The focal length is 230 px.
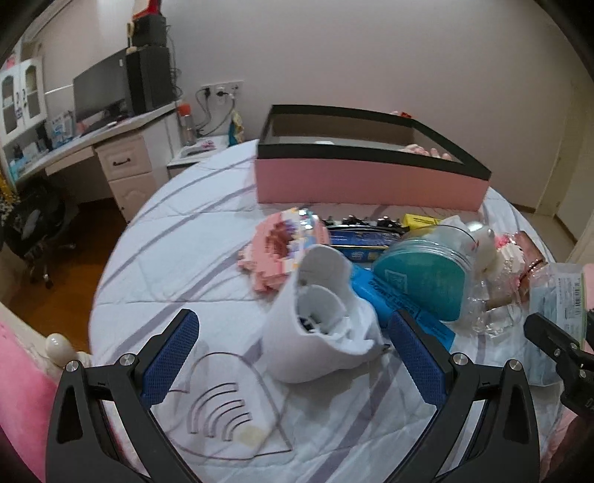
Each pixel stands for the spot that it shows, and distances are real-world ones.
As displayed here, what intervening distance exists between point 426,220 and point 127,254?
270 millimetres

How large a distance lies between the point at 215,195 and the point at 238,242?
0.269 ft

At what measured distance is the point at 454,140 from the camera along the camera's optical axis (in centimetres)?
126.6

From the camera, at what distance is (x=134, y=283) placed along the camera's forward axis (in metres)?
0.139

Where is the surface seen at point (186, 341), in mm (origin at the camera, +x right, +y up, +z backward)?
(-49, -45, -92)

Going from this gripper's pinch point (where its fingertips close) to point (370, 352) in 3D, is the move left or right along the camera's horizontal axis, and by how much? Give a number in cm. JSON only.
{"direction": "right", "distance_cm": 3.6}

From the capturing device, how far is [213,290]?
0.140 metres

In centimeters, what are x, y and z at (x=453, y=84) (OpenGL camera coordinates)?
(111.7, 109.8, -97.9)

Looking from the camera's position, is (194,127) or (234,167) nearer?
(234,167)

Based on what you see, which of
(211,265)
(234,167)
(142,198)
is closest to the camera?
(211,265)

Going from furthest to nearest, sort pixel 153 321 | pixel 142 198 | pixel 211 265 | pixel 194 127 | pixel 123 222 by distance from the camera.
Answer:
pixel 123 222 > pixel 194 127 > pixel 142 198 > pixel 211 265 > pixel 153 321

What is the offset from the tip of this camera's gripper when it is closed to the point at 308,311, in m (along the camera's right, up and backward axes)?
(0.008, 0.005, 0.031)

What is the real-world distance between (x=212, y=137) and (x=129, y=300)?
52.12 inches

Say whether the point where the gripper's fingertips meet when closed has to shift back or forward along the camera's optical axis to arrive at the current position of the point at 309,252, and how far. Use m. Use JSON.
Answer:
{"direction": "back", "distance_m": 0.030}

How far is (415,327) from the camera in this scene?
0.084 meters

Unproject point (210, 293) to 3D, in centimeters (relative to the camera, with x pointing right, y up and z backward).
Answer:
(-5.2, -3.2, -13.8)

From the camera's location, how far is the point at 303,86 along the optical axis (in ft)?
3.559

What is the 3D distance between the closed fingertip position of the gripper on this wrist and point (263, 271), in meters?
0.025

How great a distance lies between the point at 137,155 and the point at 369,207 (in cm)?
101.1

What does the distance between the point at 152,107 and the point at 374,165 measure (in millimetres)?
1153

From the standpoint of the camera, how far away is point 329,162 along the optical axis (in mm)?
192

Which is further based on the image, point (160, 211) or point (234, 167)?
point (234, 167)

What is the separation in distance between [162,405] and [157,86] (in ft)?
4.269

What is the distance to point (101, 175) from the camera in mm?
1355

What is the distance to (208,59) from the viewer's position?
3.029ft

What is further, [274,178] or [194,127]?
[194,127]

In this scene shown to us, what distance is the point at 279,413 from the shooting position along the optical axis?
0.087m
